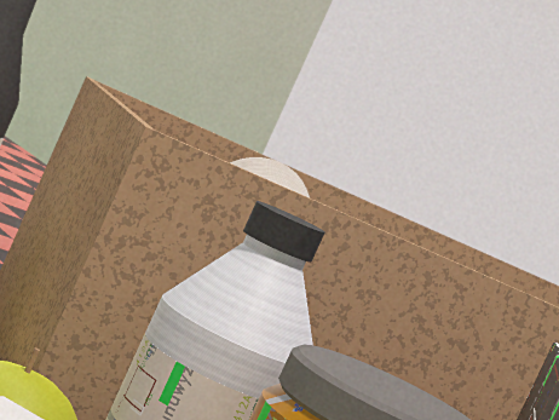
Need the farther of the spot at pixel x=392, y=223 and the bottle located at x=213, y=358 from the camera.
(1) the bottle located at x=213, y=358
(2) the spot at pixel x=392, y=223
(2) the spot at pixel x=392, y=223
Give me the range from the camera to the spot at pixel x=307, y=278.
(1) 65.6 centimeters
(2) 31.4 centimeters
(3) 45.4 centimeters
(1) 65.6 centimeters
Is the spot at pixel x=62, y=362 less than 90 centimeters out from the lens?
(1) No
(2) Yes
(2) Yes
Find the depth of the spot at pixel x=278, y=318.
(1) 11.5 centimeters
(2) 5.2 centimeters
(3) 25.2 centimeters
(4) 55.4 centimeters
(4) 55.4 centimeters
How far off is the bottle located at x=213, y=358 from the spot at pixel x=307, y=278?
(1) 3.8 centimeters
(2) 8.2 centimeters
(3) 12.1 centimeters
(4) 5.6 centimeters
(3) 12.1 centimeters
